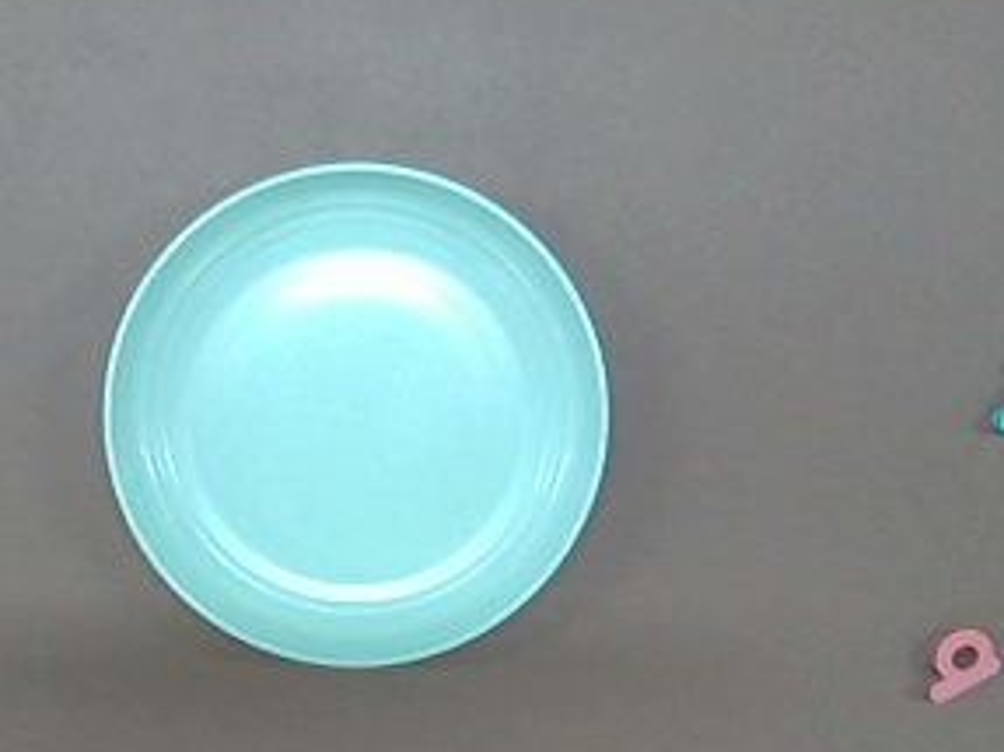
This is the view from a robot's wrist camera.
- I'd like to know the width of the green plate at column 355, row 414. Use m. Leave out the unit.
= 0.199
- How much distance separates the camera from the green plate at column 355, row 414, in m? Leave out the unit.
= 0.551
